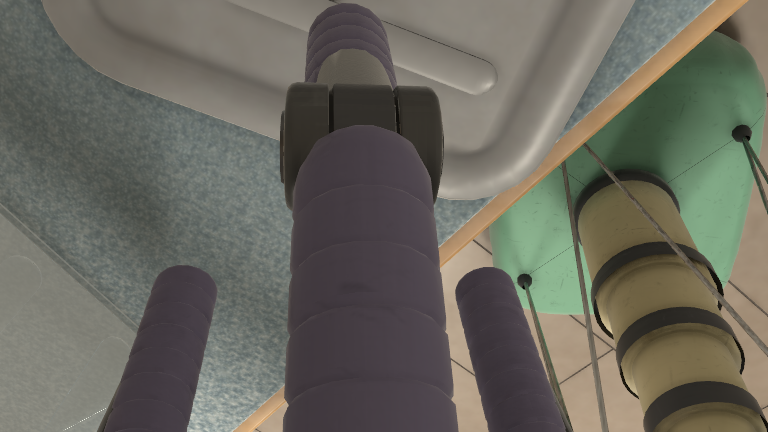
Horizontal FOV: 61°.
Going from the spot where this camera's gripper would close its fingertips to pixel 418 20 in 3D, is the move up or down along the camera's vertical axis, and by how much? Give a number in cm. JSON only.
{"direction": "up", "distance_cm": 9.8}

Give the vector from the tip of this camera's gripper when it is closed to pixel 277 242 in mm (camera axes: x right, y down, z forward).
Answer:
(-59, 11, 280)

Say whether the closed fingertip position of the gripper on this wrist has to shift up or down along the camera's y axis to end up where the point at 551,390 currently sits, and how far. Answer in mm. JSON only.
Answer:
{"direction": "down", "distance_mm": 28}

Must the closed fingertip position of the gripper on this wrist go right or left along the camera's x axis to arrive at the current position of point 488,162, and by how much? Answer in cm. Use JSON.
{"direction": "right", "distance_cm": 6.3}

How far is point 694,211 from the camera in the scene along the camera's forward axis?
1.11 metres

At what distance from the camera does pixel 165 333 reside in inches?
4.96

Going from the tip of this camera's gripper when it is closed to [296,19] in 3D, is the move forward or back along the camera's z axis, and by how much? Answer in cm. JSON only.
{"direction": "forward", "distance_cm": 18.0}

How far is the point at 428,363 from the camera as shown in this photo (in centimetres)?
5.0

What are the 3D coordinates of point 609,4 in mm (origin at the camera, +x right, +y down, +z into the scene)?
(101, -94, 289)

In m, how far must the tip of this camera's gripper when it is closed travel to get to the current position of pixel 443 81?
0.21

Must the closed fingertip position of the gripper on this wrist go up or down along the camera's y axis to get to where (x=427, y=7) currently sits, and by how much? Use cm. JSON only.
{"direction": "up", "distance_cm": 10.3}

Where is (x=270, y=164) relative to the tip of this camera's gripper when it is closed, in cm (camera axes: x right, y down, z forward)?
(-5.8, -3.6, 25.0)

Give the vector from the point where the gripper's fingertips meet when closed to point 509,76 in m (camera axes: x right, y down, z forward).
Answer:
(0.070, -0.074, 0.186)

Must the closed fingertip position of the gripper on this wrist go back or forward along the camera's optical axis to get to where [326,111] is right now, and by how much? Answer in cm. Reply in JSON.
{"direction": "back", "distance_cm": 6.6}

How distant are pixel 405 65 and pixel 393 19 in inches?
0.89

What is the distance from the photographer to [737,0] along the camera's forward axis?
31.2cm

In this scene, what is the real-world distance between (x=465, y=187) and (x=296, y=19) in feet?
0.40

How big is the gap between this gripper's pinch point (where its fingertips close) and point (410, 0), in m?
0.20

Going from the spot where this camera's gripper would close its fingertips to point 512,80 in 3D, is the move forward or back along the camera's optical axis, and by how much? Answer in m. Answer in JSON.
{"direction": "forward", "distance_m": 0.186}

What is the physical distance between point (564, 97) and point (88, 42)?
239mm
